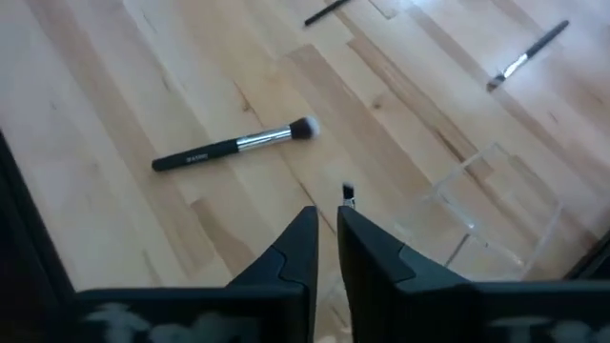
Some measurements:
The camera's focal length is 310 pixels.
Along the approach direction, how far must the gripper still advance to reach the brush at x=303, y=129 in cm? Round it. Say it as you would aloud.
seventeen centimetres
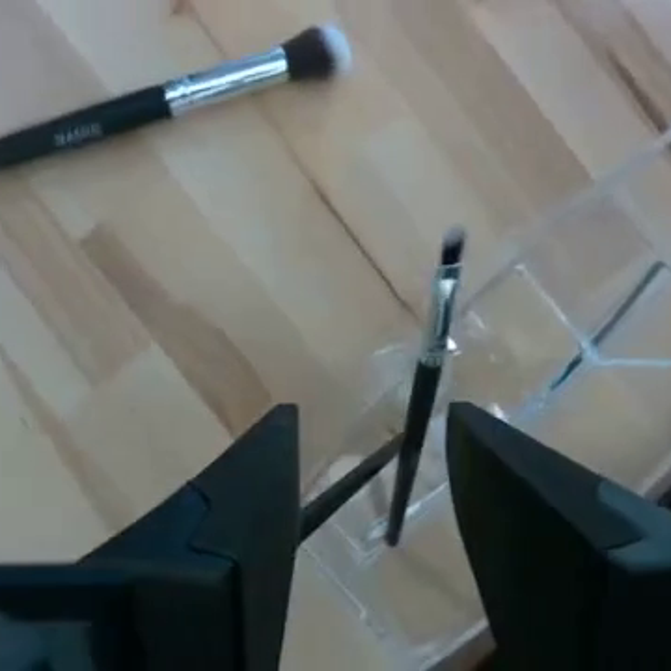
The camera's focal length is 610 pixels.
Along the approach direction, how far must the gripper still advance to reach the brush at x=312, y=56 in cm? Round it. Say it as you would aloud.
fifteen centimetres
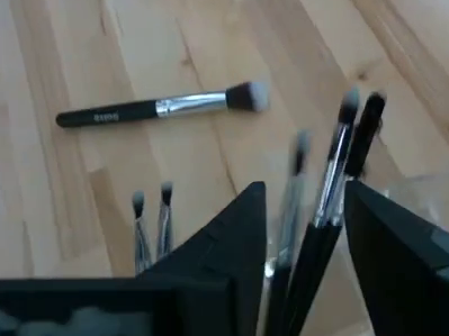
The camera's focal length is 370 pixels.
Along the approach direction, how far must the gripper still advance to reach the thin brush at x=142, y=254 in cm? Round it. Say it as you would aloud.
eight centimetres
